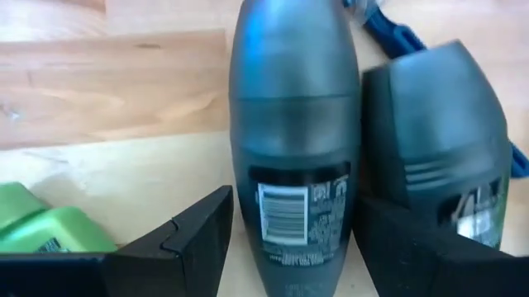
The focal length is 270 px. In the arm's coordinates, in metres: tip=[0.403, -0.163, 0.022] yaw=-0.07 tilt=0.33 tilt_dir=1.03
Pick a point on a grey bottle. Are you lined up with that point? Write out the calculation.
Grey bottle: at (292, 140)
Spot straight below the gripper: (291, 197)
Gap right in the picture ≈ -0.007 m
Gap up in the picture ≈ 0.024 m
Picture right, in the arm's axes = (cos(yaw), sin(yaw)) = (cos(-0.07), sin(-0.07)) = (0.998, -0.070)
Picture up, in the arm's axes = (-sin(yaw), cos(yaw)) = (0.070, 0.998)
Move = gap right × picture right + gap up × picture up = -0.007 × (0.998, -0.070) + 0.024 × (0.070, 0.998) = (-0.005, 0.024) m
New position = tip + move = (0.403, -0.163) + (-0.005, 0.024) = (0.398, -0.139) m
Distance to move = √((-0.005)² + 0.024²) = 0.025 m
Lined up (within 0.02 m)? 0.025 ≥ 0.02, so no
